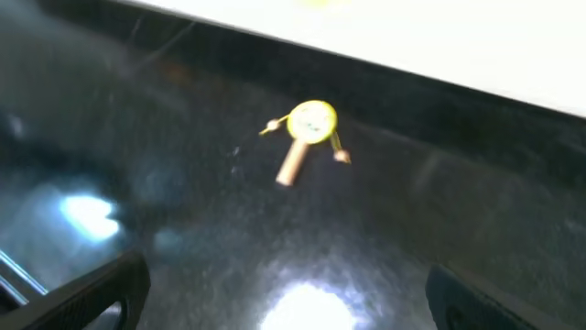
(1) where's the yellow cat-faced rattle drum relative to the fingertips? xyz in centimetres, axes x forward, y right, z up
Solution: (24.9, 2.4, 8.7)
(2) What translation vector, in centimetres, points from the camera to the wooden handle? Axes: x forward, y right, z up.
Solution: (34.0, 0.7, 1.9)
